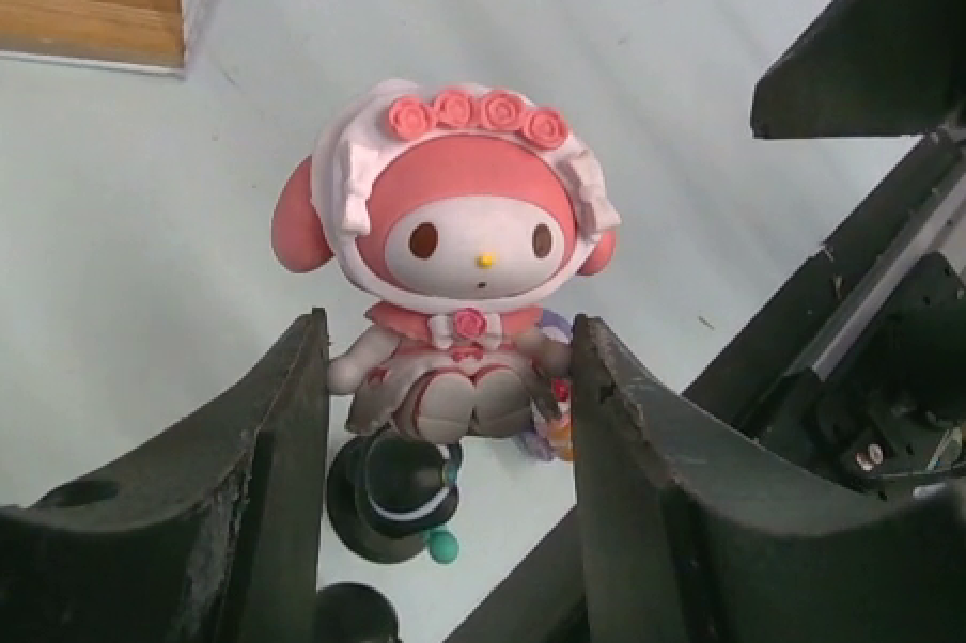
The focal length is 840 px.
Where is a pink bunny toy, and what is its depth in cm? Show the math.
Position in the image: (454, 199)
Edge pixels: (417, 438), (463, 85)
Size in the image = √((463 - 417)² + (438 - 85)²) = 356 px
Physical size ≈ 5.8 cm
Depth = focal length × physical size / size in the image = 840 × 5.8 / 356 = 13.7 cm
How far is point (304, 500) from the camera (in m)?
0.110
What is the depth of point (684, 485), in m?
0.075
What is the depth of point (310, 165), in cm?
13.9
